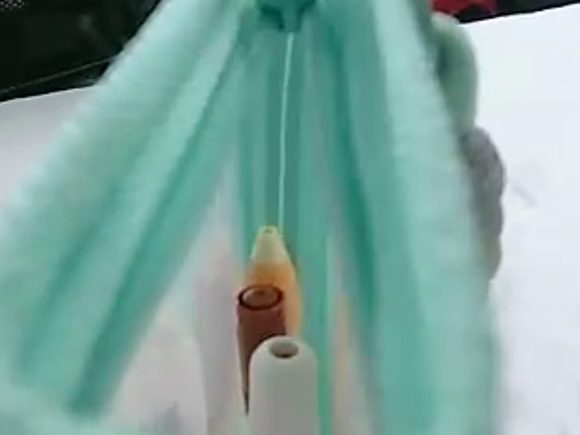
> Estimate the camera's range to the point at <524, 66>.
roughly 55.5 centimeters
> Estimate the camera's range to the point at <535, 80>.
roughly 54.2 centimeters
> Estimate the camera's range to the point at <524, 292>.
roughly 37.7 centimeters
